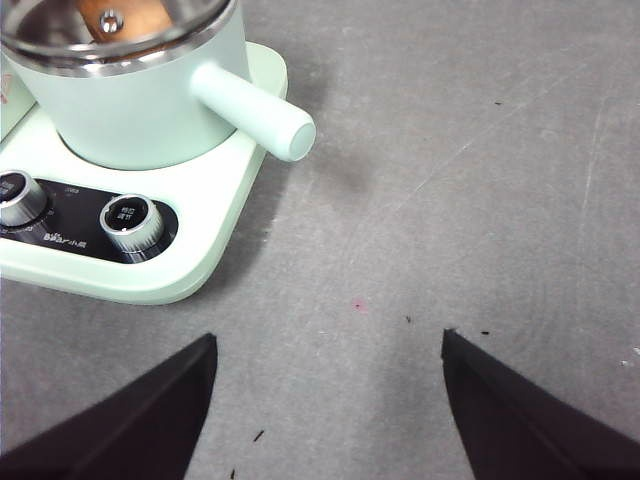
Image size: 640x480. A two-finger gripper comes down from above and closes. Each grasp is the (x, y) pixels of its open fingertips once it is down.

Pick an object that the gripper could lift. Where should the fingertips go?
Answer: [[94, 214], [180, 237]]

